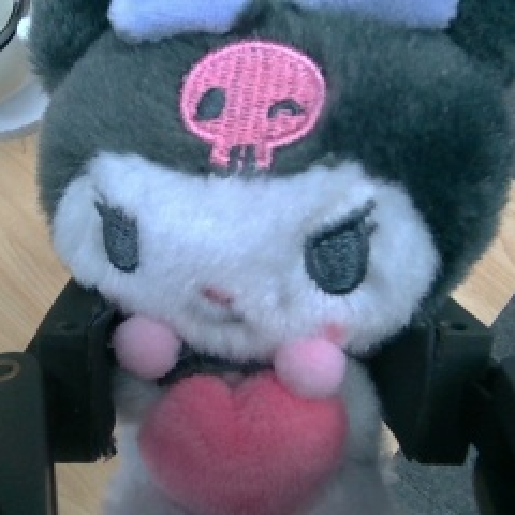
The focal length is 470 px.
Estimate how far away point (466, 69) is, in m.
0.061
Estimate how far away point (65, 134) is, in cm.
7.0
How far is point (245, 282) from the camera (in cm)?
6.9
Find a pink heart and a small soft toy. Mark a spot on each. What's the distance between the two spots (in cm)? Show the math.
Pink heart: pixel (241, 445), depth ≈ 6.8 cm
Small soft toy: pixel (273, 159), depth ≈ 6.5 cm
Offset across the image ≈ 4.1 cm
Depth offset = 6.8 - 6.5 = 0.3 cm
Total distance = √(offset across the image² + depth offset²) = √(4.1² + 0.3²) = 4.1 cm
